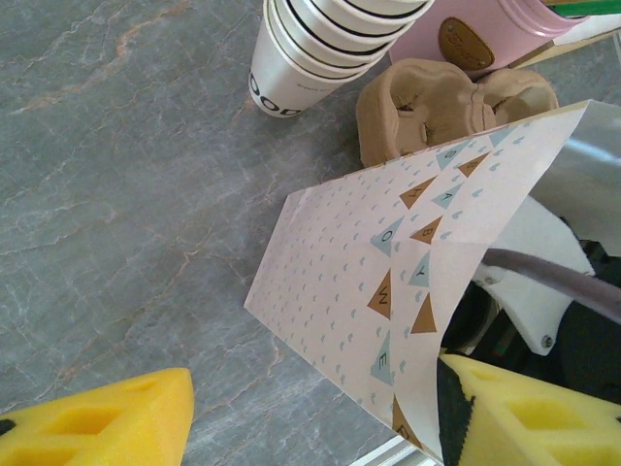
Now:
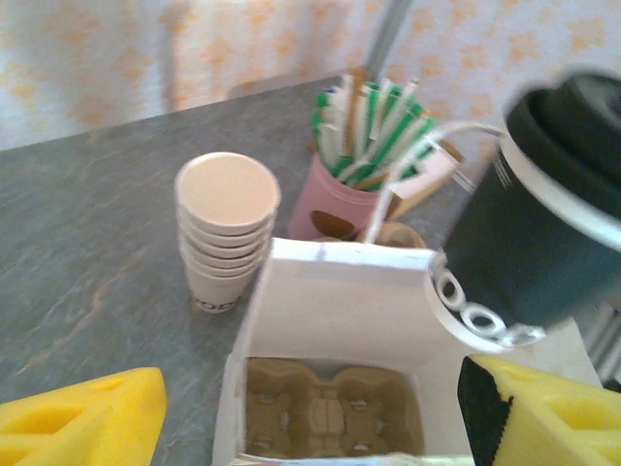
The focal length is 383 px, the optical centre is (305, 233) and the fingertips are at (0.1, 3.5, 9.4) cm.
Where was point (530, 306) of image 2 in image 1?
out of view
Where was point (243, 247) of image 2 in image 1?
[368, 37]
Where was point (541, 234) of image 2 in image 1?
out of view
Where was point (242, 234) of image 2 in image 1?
[381, 15]
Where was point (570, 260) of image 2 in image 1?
out of view
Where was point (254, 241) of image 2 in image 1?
[391, 33]
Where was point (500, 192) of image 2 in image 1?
out of view
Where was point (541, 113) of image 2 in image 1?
out of view
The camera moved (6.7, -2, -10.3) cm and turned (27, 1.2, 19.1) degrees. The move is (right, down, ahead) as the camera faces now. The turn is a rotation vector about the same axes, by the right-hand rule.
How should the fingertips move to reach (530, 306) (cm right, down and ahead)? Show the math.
Same point in image 1: out of view, so can't triangulate
Estimated depth ≈ 16.6 cm
Right of the camera = (x − centre x) × depth ÷ focal length = (530 − 305) × 16.6 ÷ 383 = 9.8 cm
Down from the camera = (y − centre y) × depth ÷ focal length = (306 − 233) × 16.6 ÷ 383 = 3.2 cm
From the fingertips = (right, down, depth) − fingertips = (9.8, 3.2, 16.6) − (0.1, 3.5, 9.4) = (9.7, -0.3, 7.2) cm
Is that point where the fingertips would close? no
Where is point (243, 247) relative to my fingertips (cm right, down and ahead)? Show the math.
Same point in image 1: (368, 37)
Lens distortion: small
With the camera's turn undone = (368, 37) rotated by (-27, -1.2, -19.1) degrees = (321, 223)
Shift in x = 321 − 243 = 78 px
Pixels from centre = 321 − 305 = 16 px
Depth = (focal length × move right − pixels from centre × move ahead) ÷ shift = (383 × 6.7 − 16 × (-10.3)) ÷ 78 = (2566.1 − (-164.8)) ÷ 78 = 2730.9 ÷ 78 = 35.0 cm
Right of the camera = (x − centre x) × depth ÷ focal length = (243 − 305) × 35.0 ÷ 383 = -5.7 cm
Down from the camera = (y − centre y) × depth ÷ focal length = (247 − 233) × 35.0 ÷ 383 = 1.3 cm
From the fingertips = (right, down, depth) − fingertips = (-5.7, 1.3, 35.0) − (0.1, 3.5, 9.4) = (-5.8, -2.2, 25.6) cm
Is that point where the fingertips would close? no
